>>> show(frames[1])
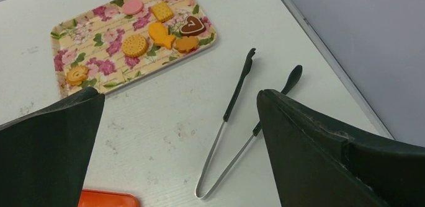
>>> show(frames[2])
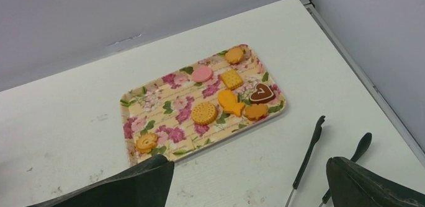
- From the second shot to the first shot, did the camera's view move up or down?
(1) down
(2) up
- (1)
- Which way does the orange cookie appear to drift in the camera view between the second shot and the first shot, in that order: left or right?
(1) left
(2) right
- (1)
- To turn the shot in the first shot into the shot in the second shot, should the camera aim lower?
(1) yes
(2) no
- (2)
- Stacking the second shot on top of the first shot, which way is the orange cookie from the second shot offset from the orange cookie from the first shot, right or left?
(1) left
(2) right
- (2)
